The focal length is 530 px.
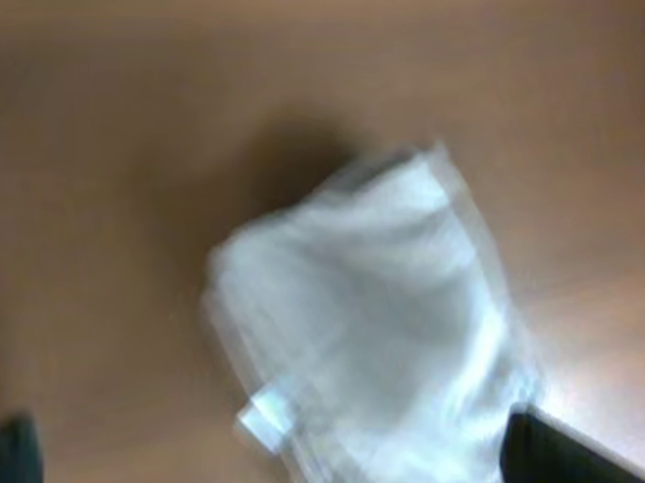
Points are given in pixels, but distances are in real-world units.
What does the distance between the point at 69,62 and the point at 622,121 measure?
18.99 inches

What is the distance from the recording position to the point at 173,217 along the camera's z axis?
355 mm

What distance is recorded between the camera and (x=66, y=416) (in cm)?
32.5

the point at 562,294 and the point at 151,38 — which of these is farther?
the point at 562,294

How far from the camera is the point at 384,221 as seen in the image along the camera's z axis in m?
0.372

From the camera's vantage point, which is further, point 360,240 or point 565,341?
point 565,341

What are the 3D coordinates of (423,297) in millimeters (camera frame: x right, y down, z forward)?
(68, 39, 367)

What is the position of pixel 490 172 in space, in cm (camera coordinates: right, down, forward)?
(14.0, -5.8, 46.0)

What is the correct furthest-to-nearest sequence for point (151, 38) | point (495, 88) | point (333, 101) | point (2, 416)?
point (495, 88)
point (333, 101)
point (151, 38)
point (2, 416)

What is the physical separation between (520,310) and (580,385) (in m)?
0.099

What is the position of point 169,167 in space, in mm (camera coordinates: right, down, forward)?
(-105, -50, 355)

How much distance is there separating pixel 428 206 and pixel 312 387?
0.144 meters

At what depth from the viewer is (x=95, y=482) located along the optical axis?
1.086 feet

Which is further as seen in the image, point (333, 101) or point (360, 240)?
point (333, 101)

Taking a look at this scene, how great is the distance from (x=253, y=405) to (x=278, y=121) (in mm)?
205

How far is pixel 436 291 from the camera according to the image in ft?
1.203

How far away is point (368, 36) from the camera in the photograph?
41.7cm

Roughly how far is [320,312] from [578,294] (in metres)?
0.269

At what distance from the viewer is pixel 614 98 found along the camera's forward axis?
0.518m

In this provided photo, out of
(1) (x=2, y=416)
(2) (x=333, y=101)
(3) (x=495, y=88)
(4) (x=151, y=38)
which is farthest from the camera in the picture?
(3) (x=495, y=88)

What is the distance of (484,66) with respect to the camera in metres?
0.460

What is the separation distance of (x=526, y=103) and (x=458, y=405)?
275 mm

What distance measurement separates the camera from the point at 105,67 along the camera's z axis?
34.0 centimetres
